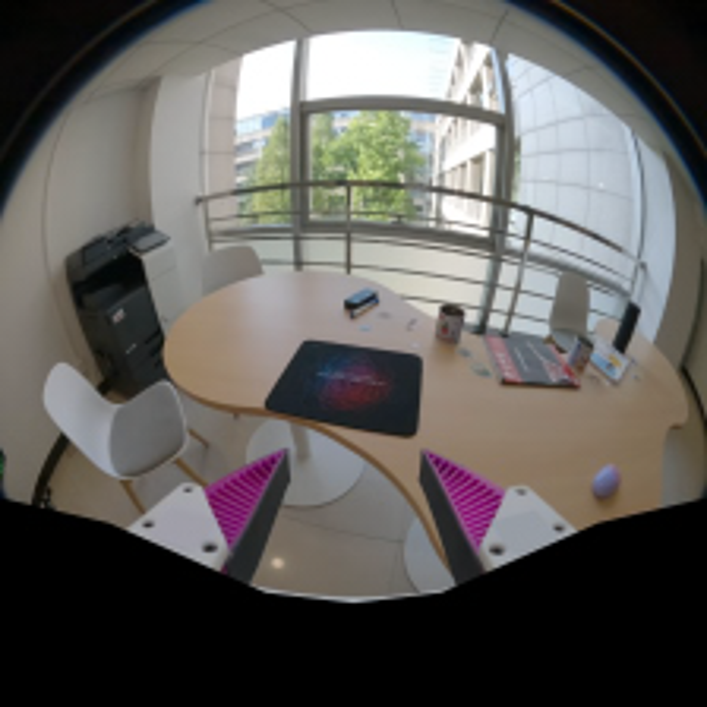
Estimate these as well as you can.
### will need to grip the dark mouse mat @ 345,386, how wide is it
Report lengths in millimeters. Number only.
295

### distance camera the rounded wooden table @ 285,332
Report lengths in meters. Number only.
0.746

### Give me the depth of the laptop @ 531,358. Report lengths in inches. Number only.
25.8

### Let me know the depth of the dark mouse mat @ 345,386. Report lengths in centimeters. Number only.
57.1

